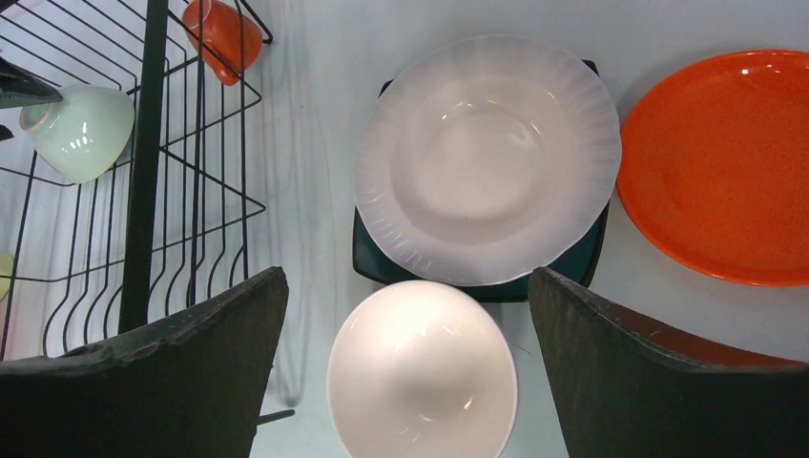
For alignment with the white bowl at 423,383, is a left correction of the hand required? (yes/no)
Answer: No
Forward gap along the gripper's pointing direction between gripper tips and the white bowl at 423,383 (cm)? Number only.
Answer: 2.0
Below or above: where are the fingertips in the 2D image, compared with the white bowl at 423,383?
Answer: Above
